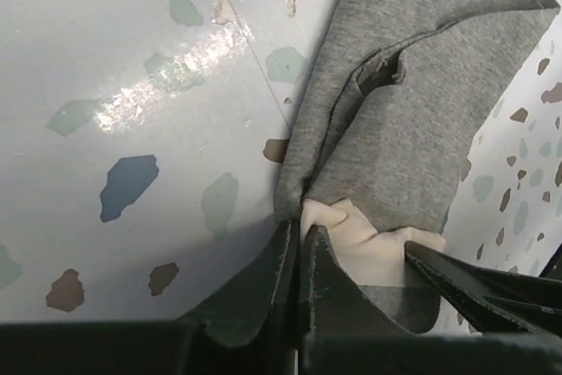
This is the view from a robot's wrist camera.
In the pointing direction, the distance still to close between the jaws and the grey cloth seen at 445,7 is 8 cm.
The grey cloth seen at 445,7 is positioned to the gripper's right.
